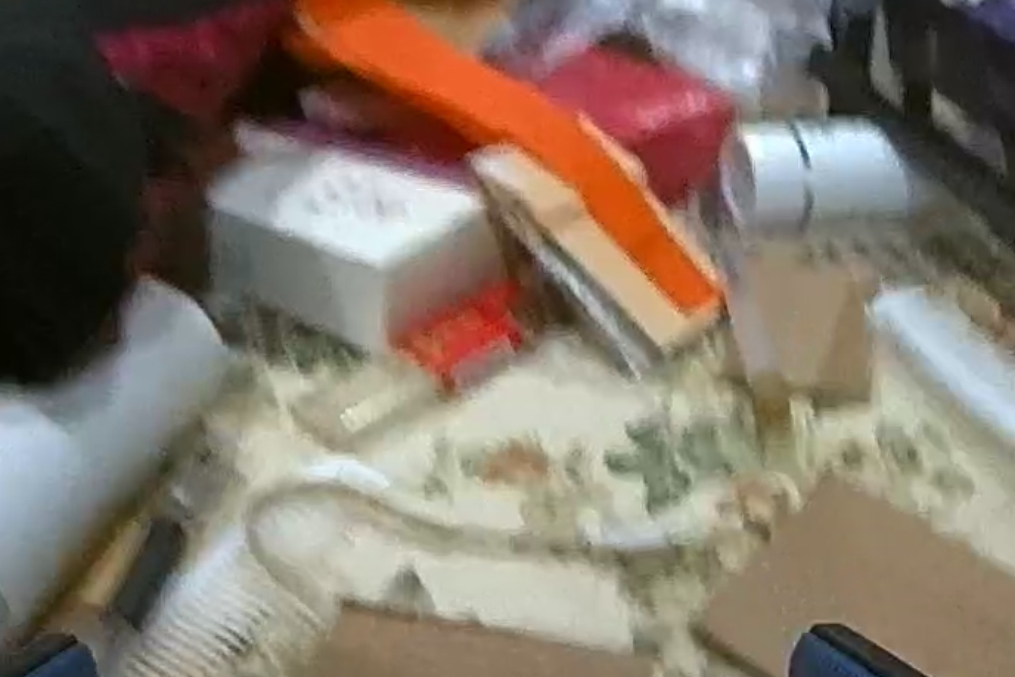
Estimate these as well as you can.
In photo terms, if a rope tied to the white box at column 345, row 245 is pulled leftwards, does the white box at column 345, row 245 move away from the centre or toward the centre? away from the centre
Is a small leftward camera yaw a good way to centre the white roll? yes
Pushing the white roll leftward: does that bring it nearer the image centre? no
